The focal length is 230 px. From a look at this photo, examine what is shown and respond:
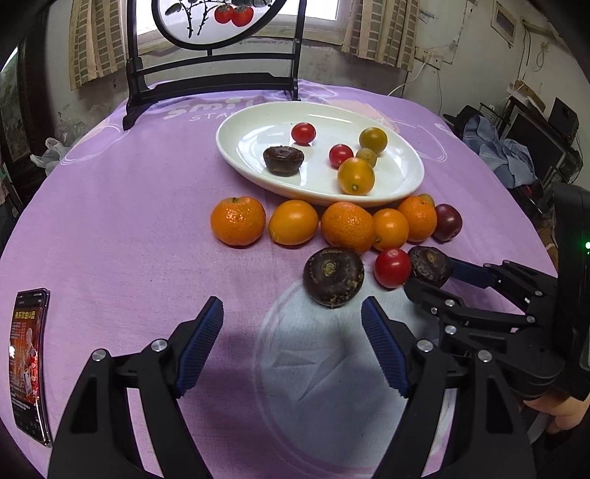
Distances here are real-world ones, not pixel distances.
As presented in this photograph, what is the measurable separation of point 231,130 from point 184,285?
0.661 feet

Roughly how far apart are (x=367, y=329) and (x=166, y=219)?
188 millimetres

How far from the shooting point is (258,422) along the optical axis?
103 millimetres

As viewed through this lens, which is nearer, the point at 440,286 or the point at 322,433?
the point at 322,433

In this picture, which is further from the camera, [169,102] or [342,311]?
[169,102]

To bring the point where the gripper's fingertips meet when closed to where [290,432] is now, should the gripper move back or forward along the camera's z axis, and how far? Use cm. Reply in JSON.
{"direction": "back", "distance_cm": 3.1}

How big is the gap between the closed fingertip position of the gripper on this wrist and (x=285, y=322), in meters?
0.02

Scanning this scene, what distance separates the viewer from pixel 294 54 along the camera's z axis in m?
0.32

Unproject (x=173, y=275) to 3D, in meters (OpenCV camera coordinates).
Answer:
(-0.090, 0.025, 0.156)

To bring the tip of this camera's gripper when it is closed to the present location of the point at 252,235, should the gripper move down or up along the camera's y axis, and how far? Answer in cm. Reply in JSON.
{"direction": "up", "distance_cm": 4.0}

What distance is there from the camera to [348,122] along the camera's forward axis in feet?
1.06

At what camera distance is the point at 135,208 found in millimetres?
191

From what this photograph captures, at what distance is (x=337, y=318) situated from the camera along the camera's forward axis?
0.15 meters

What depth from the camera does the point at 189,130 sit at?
0.952 ft

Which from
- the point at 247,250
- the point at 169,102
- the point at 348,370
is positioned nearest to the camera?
the point at 348,370

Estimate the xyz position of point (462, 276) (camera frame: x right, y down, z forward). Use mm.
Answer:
(152, 30, 159)

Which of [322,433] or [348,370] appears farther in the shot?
[348,370]

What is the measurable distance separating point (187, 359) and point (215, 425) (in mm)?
72

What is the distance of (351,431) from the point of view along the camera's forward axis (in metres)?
0.10

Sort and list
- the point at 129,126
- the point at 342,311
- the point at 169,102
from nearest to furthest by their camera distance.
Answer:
1. the point at 342,311
2. the point at 129,126
3. the point at 169,102

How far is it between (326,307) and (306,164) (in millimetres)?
166

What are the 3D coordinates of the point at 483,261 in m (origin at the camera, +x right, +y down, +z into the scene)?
(0.227, 0.023, 0.195)

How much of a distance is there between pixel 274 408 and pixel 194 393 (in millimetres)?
50

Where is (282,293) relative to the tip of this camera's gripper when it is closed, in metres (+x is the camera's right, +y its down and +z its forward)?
(-0.006, 0.002, 0.028)

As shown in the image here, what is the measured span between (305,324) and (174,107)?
1.554 feet

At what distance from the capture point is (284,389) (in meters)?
0.12

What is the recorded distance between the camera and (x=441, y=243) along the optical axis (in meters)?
0.21
